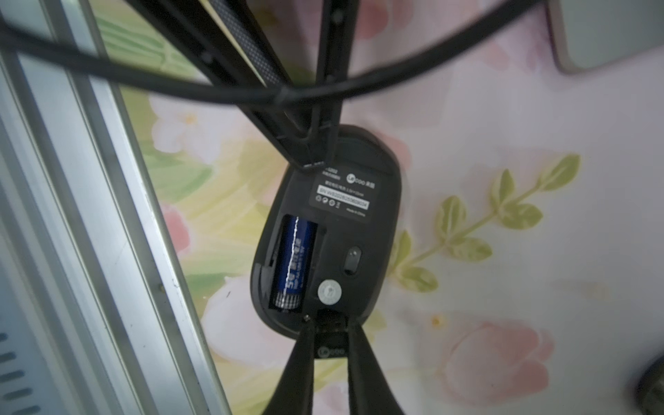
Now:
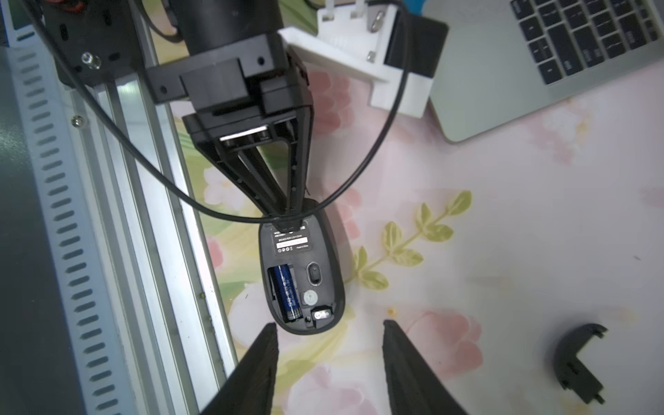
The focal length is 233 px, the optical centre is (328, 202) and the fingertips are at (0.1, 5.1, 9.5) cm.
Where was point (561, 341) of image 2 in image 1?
[651, 366]
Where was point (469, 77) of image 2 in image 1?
out of view
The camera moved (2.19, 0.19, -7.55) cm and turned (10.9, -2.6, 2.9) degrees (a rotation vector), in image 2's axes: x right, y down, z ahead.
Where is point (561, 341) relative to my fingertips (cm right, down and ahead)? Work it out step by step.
Match in image 1: (651, 366)
Lens distortion: small
Without the rotation = (651, 366) rotated by (-10.9, 2.6, -2.9) degrees = (759, 438)
Disparity in x = 759 - 561 = 198 px
Pixels from centre = 759 - 328 = 431 px
Depth = (focal length * move right - pixels from centre * move ahead) / disparity = (233 * 2.19 - 431 * (-7.55)) / 198 = (510.27 - (-3254.05)) / 198 = 3764.32 / 198 = 19.0 cm
Right of the camera: about 19.1 cm
Down from the camera: about 10.6 cm
Offset = (right, down, depth) - fingertips = (19.1, 10.6, 19.0) - (0.1, 5.1, 9.5) = (19.0, 5.5, 9.5) cm
Would the fingertips close on that exact spot? no
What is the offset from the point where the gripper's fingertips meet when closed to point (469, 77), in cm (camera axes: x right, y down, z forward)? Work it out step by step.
Match in image 1: out of view, so can't triangulate
Depth: about 19.8 cm
Right of the camera: about 12.0 cm
Down from the camera: about -9.9 cm
Offset = (right, down, depth) - fingertips = (12.0, -9.9, 19.8) - (0.1, 5.1, 9.5) = (11.9, -15.0, 10.3) cm
Would the fingertips close on that exact spot? no
